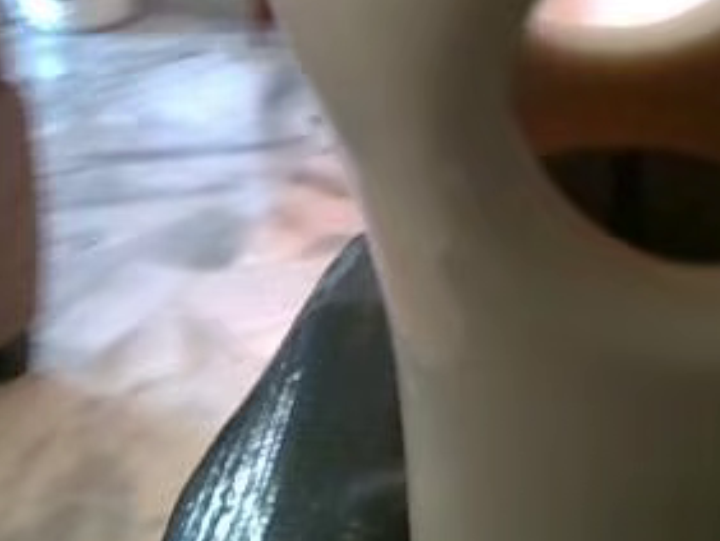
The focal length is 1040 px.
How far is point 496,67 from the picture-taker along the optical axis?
5.6 cm

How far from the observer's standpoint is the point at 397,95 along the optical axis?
0.191 feet

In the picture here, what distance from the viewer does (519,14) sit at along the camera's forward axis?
2.15 inches

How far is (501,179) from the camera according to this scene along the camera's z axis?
2.34 inches

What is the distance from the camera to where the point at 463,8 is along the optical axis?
2.14 inches

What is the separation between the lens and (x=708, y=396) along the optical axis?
0.060m

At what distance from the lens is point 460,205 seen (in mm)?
61
